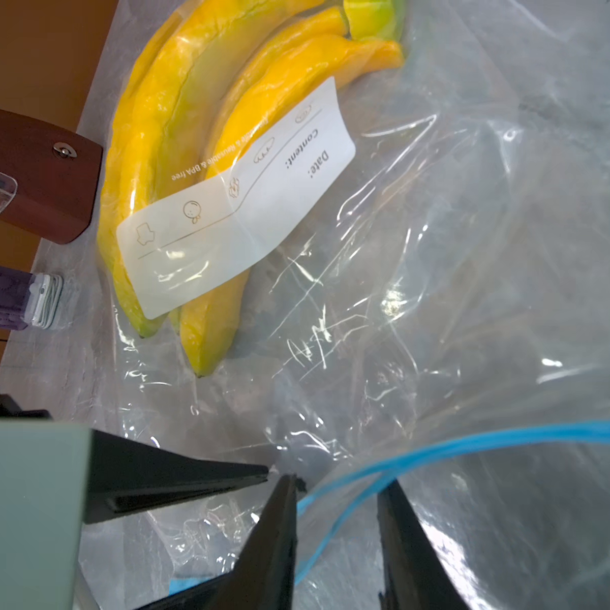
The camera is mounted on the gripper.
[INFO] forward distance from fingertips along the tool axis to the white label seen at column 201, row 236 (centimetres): 9.4
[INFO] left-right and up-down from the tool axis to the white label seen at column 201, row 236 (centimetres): left: 6.6; up: 4.0
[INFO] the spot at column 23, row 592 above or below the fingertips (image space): below
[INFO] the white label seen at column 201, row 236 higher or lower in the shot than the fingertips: higher
